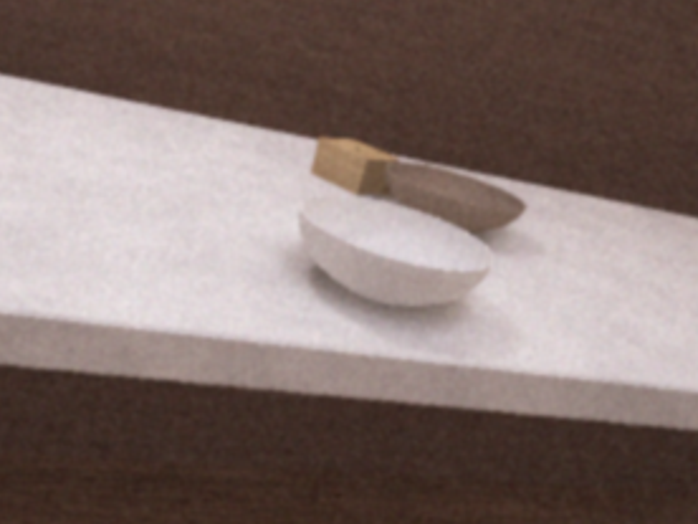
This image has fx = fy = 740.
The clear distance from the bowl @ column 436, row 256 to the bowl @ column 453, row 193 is 4.0 inches.
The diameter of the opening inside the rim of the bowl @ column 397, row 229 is 4.9 inches.
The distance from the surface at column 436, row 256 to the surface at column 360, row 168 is 8.1 inches.
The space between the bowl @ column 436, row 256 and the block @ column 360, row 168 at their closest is 6.7 inches.
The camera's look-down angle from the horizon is 18 degrees.
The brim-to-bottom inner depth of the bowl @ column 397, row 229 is 1.5 inches.
